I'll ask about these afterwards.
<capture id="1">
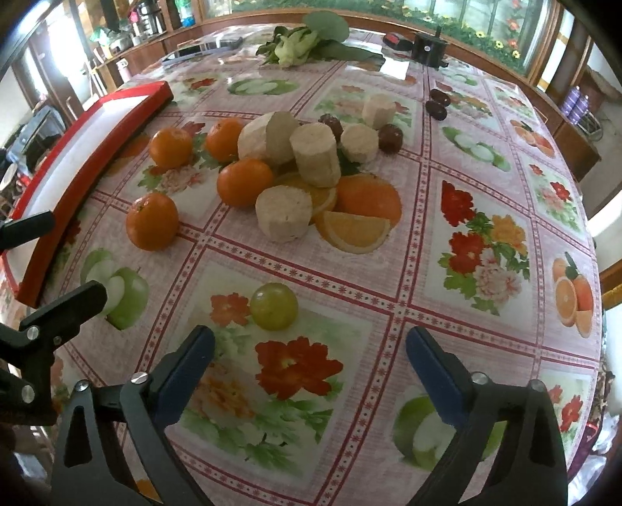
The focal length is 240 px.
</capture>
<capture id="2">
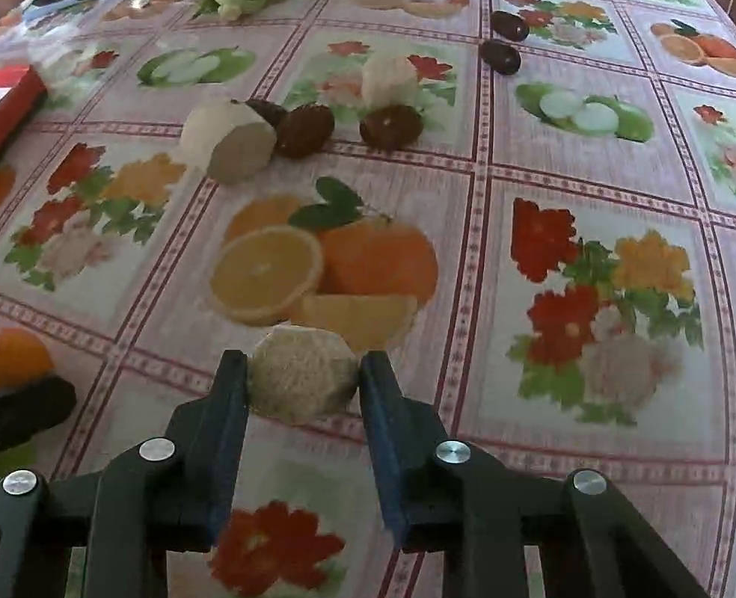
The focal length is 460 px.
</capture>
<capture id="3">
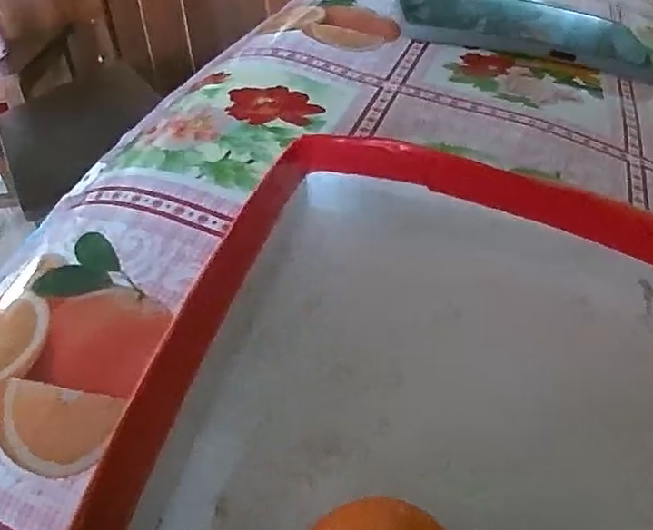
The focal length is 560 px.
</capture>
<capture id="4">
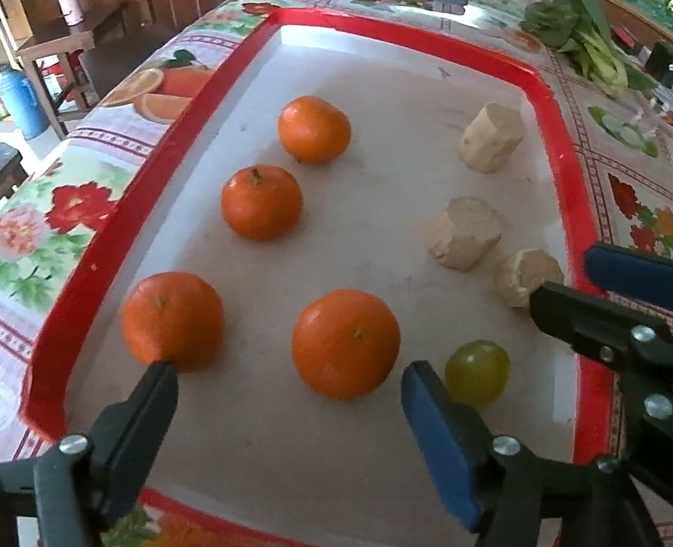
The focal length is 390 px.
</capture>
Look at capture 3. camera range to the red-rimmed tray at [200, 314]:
13.8 centimeters
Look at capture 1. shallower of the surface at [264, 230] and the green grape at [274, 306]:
the green grape at [274, 306]
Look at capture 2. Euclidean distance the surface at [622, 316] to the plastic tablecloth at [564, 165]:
8.0 centimeters
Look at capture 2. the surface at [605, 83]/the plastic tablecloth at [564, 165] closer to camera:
the plastic tablecloth at [564, 165]
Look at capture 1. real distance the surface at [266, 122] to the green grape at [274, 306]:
10.6 centimeters
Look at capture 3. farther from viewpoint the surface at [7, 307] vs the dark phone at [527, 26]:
the dark phone at [527, 26]
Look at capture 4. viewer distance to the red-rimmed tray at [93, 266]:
12.5 centimeters
